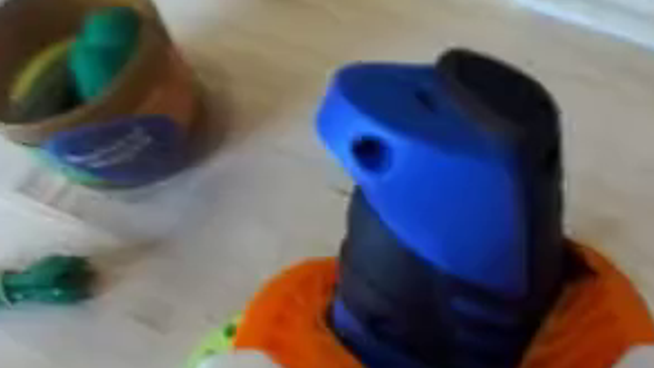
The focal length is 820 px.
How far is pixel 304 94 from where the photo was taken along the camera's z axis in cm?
64.6

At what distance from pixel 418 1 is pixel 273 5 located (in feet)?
0.42

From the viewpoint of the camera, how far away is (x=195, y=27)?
28.60 inches

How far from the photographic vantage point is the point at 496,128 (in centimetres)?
15.4

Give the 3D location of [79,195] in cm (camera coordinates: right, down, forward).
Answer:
(-18.4, 1.0, 64.9)

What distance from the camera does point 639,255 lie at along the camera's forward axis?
19.24 inches

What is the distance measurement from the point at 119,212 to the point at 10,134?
92mm

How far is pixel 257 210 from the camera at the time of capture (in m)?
0.59

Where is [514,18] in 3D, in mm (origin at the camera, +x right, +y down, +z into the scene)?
(146, -128, 628)

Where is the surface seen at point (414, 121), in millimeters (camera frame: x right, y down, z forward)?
(17, -12, 159)

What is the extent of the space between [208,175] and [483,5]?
0.25m

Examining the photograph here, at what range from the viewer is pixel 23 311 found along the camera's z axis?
59.8cm

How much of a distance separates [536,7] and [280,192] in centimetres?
23.0

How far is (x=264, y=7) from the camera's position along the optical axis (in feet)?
2.35

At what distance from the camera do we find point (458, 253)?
0.16 metres

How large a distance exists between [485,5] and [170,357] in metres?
0.36

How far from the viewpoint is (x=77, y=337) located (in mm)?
572

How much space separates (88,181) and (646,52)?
0.41 m
